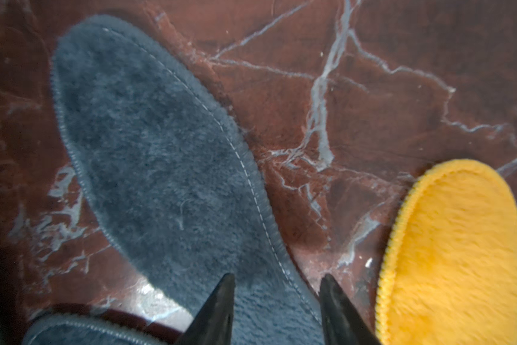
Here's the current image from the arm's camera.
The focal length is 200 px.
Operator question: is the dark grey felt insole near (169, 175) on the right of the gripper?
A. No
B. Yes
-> A.
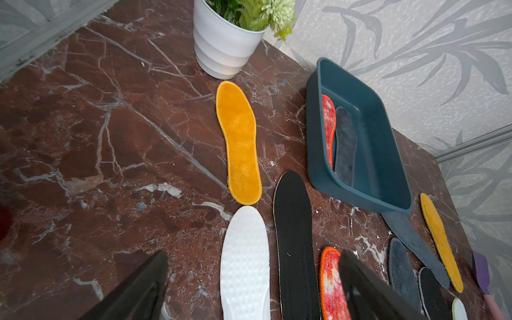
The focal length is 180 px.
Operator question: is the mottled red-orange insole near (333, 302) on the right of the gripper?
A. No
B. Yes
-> B.
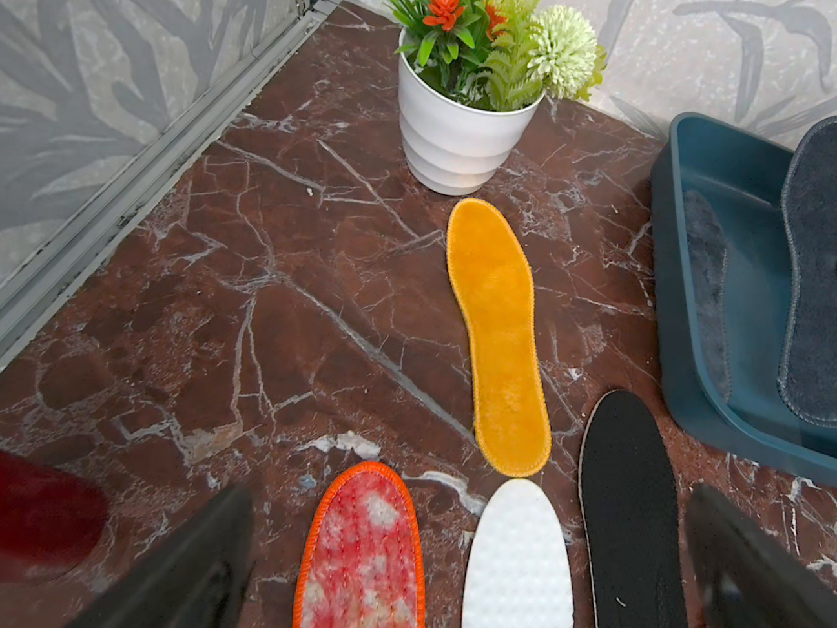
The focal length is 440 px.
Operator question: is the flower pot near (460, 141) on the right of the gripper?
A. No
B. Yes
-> A.
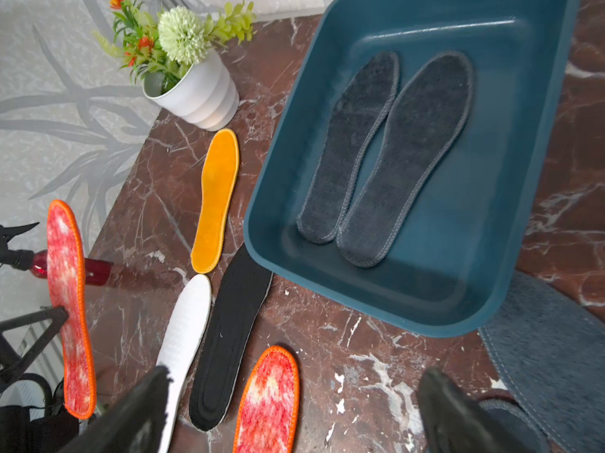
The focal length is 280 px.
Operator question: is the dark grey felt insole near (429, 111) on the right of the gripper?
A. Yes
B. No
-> A.
